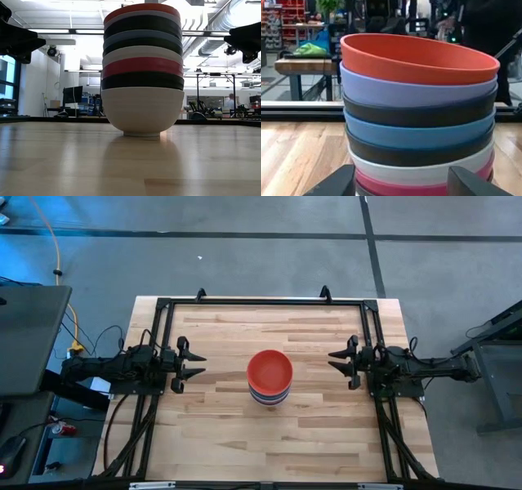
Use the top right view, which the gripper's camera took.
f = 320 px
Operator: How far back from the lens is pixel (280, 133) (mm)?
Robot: 681 millimetres
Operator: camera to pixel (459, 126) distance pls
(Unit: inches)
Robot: 10.0 inches
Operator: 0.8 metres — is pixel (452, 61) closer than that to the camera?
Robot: yes
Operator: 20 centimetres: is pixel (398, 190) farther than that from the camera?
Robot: yes
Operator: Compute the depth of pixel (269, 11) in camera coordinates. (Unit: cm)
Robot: 527.8 centimetres
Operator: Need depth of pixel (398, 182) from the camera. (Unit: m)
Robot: 0.267 metres
